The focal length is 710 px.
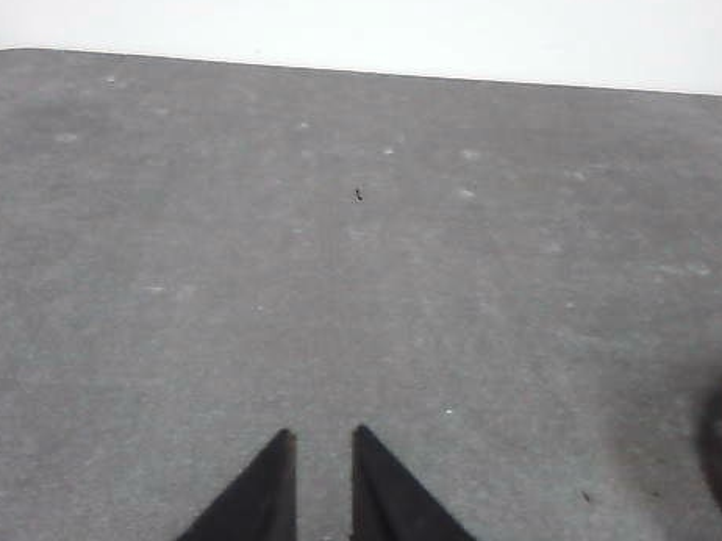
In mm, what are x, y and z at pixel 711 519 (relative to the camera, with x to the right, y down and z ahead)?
(131, 94, 273)

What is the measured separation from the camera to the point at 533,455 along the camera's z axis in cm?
29.1

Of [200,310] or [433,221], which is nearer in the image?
[200,310]

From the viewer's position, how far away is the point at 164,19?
0.668m

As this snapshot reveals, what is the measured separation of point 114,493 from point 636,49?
2.191ft

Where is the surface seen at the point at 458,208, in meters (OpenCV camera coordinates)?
(0.065, -0.041, 0.475)

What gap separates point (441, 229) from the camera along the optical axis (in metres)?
0.448

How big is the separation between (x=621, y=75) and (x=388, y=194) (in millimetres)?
383

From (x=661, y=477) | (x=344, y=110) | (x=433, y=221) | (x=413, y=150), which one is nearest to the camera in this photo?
(x=661, y=477)

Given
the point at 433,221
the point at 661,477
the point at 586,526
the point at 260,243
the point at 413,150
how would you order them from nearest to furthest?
the point at 586,526 < the point at 661,477 < the point at 260,243 < the point at 433,221 < the point at 413,150

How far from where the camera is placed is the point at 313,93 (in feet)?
2.110

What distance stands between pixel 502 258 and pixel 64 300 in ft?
0.802

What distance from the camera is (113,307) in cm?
34.3

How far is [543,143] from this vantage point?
0.592 metres

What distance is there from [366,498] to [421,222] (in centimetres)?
36.3

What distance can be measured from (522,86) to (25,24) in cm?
48.1

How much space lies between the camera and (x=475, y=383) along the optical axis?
1.065 feet

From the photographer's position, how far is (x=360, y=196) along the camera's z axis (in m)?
0.475

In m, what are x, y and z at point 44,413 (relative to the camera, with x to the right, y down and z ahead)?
(-0.127, 0.057, 0.279)

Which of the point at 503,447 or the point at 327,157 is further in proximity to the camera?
the point at 327,157

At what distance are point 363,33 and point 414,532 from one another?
66.0 centimetres

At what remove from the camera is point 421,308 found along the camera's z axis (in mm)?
371

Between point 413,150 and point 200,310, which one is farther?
point 413,150
